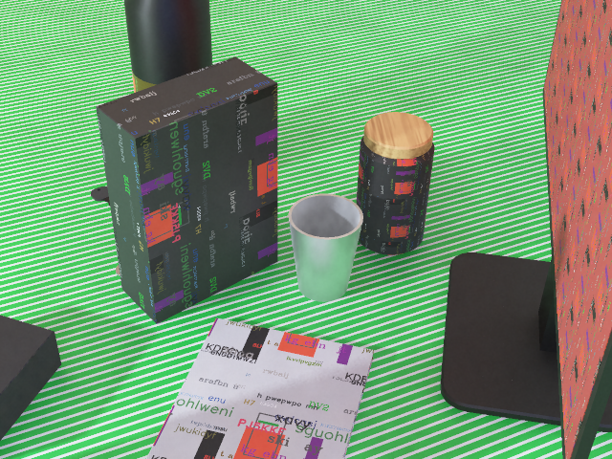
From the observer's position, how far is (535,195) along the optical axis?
1077 mm

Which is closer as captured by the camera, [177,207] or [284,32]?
[177,207]

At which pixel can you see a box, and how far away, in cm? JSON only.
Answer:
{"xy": [192, 184], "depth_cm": 83.0}

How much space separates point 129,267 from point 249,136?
0.178 metres

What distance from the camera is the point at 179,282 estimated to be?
88.5cm

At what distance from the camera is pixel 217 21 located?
142.8 cm

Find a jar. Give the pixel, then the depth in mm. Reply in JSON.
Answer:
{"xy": [394, 182], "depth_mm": 917}

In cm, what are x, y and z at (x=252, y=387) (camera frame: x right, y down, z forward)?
(-4.8, 14.3, 81.9)

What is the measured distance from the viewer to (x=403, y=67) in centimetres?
132.1

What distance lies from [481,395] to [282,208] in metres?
0.343

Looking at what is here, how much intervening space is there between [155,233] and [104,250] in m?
0.173

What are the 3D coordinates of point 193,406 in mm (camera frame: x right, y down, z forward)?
(-99, 157, 800)

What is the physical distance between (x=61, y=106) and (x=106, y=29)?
0.234 m

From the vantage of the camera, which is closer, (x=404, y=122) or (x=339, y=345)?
(x=339, y=345)

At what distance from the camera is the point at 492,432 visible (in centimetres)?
79.7

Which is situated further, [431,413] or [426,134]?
[426,134]

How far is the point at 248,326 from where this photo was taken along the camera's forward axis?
34.65 inches

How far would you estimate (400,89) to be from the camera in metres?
1.270

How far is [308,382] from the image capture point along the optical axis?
825 mm
